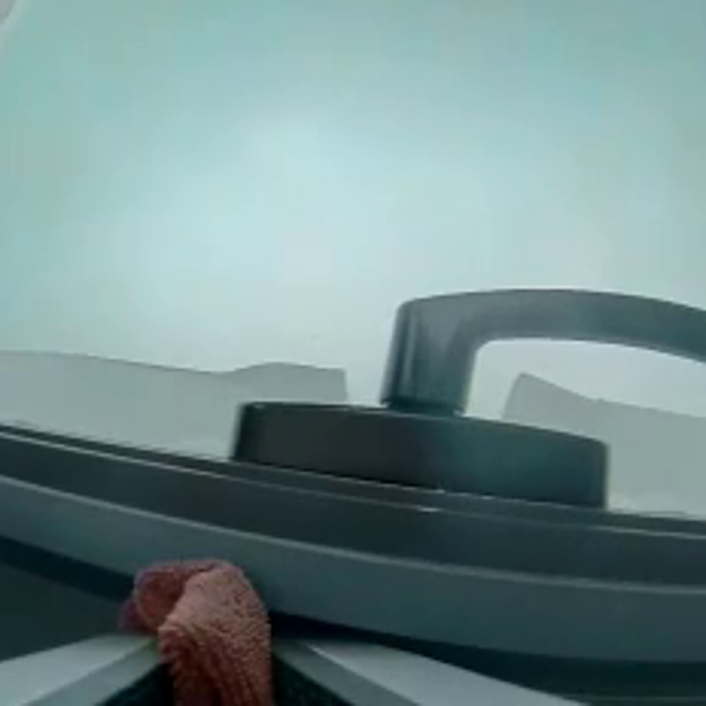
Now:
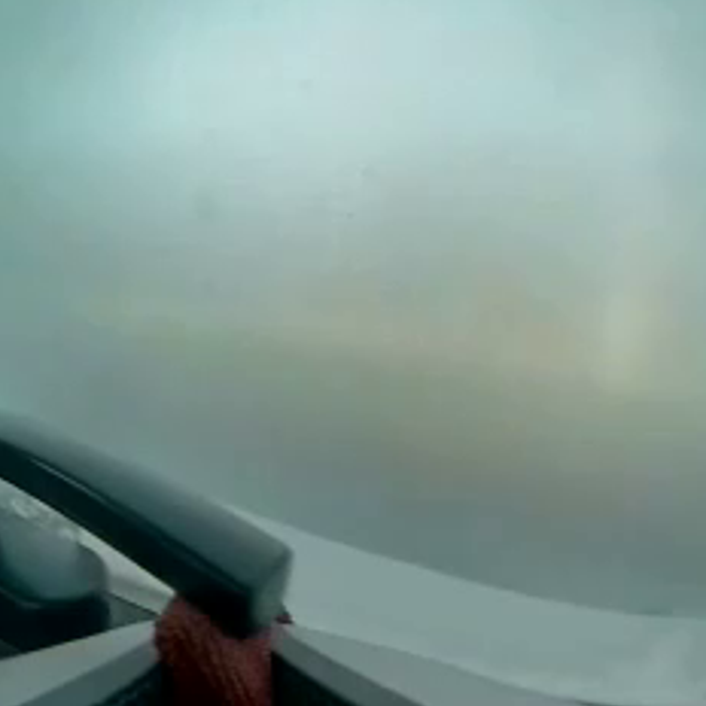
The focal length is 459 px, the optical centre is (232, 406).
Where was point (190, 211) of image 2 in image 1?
[591, 216]
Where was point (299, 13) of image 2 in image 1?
[627, 132]
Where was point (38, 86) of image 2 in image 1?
[455, 126]
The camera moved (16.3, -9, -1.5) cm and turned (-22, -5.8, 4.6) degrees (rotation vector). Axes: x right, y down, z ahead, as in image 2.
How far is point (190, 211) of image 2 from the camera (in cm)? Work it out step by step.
Same point in image 1: (591, 216)
Lens distortion: too large to triangulate
Depth by eye ≈ 11.2 cm
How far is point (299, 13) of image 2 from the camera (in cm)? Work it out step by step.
Same point in image 1: (627, 132)
Lens distortion: too large to triangulate
Depth by eye ≈ 9.0 cm
